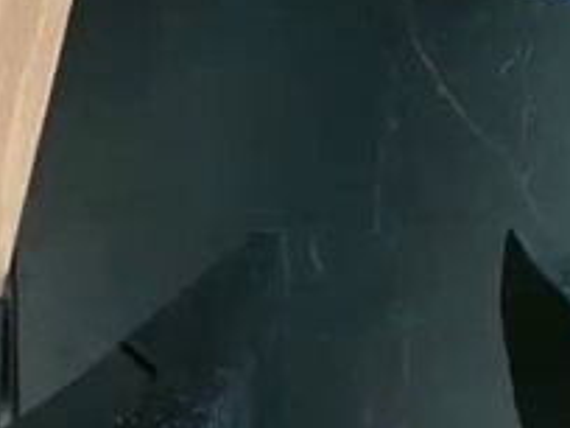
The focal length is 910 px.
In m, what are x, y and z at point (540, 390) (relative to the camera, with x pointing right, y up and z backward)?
(0.026, -0.018, -0.094)

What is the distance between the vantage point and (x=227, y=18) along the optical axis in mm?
307

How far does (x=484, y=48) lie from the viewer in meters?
0.335

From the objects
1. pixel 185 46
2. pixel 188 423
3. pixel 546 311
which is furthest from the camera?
pixel 185 46

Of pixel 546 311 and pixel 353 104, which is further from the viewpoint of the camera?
pixel 353 104

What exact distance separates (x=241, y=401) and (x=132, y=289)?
0.830 ft

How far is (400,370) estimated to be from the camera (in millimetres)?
363

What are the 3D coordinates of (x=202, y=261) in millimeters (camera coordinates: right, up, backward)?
(-29, -16, -329)

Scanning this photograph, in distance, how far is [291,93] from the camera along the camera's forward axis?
12.61 inches

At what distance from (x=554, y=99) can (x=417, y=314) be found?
0.327ft

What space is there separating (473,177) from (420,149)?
26 millimetres

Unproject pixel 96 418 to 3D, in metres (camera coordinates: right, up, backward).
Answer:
(-0.013, -0.014, -0.066)

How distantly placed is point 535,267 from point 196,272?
241 mm

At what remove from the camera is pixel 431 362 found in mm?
366

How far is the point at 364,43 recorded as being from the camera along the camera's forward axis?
1.059ft

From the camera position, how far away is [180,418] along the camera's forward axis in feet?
0.216

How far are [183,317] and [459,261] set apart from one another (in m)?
0.285

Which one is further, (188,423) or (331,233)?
(331,233)

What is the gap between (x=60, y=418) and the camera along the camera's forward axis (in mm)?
67

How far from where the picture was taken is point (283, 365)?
0.349 meters

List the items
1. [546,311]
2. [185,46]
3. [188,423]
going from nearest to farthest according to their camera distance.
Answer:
[188,423] → [546,311] → [185,46]

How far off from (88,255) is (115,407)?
0.255 meters
